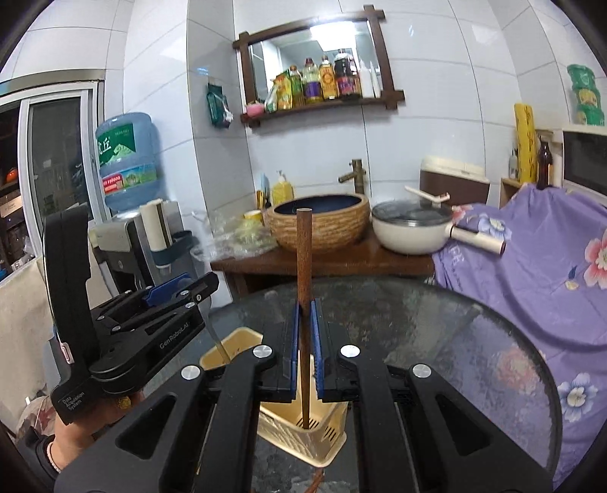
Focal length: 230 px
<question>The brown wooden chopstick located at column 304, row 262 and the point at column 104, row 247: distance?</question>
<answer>1039 millimeters</answer>
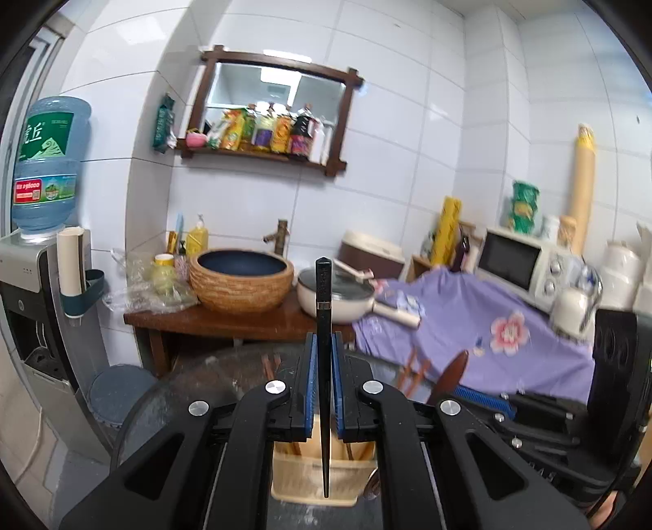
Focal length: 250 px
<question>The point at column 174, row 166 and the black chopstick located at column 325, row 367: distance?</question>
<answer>1162 millimeters</answer>
